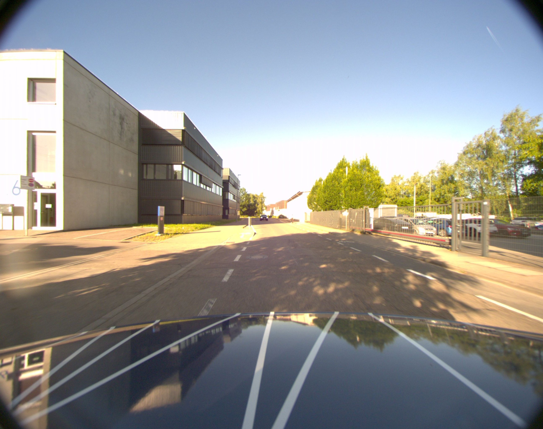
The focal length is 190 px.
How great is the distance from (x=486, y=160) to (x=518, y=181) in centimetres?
550

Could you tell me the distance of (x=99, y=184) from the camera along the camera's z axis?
14686 mm

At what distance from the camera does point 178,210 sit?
1905 centimetres

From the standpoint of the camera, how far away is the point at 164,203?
62.2 ft

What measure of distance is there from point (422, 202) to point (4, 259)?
6055 cm

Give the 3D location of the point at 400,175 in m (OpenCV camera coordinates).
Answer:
(39.15, -12.56, 58.24)

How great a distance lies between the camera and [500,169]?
105ft

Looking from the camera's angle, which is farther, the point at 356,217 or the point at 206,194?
the point at 206,194

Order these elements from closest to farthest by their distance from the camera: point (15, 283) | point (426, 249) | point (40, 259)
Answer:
point (15, 283), point (40, 259), point (426, 249)

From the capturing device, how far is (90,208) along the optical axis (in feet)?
45.9

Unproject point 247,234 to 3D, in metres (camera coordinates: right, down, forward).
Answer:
(-2.01, 1.47, 15.39)

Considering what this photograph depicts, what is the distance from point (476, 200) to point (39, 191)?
60.3 meters

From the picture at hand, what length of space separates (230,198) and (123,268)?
37727mm

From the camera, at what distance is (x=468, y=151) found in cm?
3848

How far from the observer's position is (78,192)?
42.8 ft

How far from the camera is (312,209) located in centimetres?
3293

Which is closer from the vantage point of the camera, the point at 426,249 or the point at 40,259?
the point at 40,259

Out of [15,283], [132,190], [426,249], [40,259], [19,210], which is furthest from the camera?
[132,190]

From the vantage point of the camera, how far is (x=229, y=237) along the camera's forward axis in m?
14.0

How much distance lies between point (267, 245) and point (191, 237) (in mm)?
5700

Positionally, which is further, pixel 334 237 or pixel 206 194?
pixel 206 194

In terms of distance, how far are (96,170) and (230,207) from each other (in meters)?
27.7

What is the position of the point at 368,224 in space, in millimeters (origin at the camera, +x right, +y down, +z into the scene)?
(7745, 587, 15363)
